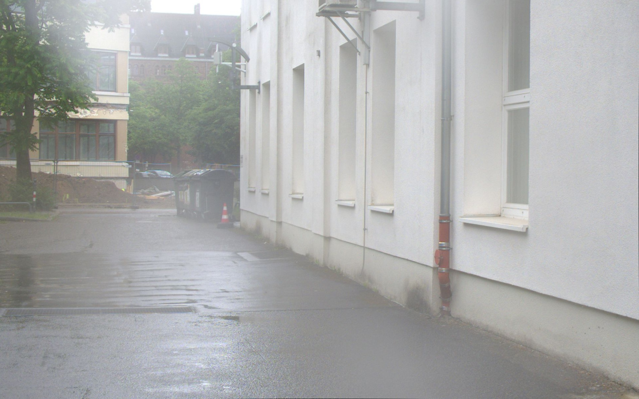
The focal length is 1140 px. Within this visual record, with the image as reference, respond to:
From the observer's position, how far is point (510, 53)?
1149 cm

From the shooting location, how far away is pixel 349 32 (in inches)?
642

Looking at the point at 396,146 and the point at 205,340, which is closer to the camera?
the point at 205,340

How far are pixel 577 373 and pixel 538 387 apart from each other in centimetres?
53

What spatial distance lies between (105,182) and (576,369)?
1982 inches

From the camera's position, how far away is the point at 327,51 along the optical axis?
1755 centimetres

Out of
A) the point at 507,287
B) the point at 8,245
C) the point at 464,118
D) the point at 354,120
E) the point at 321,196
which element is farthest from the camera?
the point at 8,245

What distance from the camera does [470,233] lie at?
11508mm

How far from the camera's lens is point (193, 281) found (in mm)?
15867

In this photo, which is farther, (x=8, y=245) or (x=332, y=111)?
(x=8, y=245)

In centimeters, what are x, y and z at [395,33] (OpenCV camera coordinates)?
(101, -207, 1466)

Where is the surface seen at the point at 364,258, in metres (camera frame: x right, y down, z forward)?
(0.65, 0.85, 15.57)

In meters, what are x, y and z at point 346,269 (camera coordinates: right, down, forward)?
(0.42, 1.08, 16.66)

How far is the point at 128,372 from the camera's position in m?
8.77

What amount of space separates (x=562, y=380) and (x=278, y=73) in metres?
15.5

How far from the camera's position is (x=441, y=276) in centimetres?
1207

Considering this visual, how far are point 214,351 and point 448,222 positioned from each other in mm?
3208

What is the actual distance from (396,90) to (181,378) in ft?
22.9

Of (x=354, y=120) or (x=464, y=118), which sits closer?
(x=464, y=118)

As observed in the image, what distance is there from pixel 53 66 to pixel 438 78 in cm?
2542

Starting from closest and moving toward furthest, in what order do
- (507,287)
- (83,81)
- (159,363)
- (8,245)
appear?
(159,363) → (507,287) → (8,245) → (83,81)

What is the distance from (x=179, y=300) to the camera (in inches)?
551

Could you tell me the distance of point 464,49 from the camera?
38.4 feet
